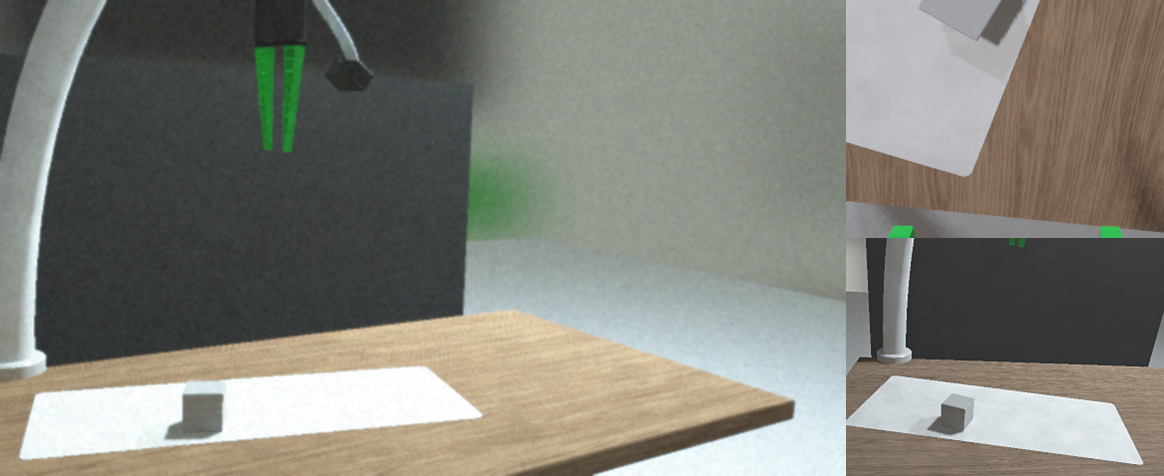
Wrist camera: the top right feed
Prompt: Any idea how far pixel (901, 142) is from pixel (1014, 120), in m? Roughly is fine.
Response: About 0.11m

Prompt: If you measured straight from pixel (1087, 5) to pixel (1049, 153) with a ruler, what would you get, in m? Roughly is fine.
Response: About 0.15m

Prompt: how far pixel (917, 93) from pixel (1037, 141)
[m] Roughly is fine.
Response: About 0.12m

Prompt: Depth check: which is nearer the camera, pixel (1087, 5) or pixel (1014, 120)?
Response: Pixel (1087, 5)

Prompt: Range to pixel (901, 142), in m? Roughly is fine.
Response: About 0.52m

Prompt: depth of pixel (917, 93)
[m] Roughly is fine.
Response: About 0.49m

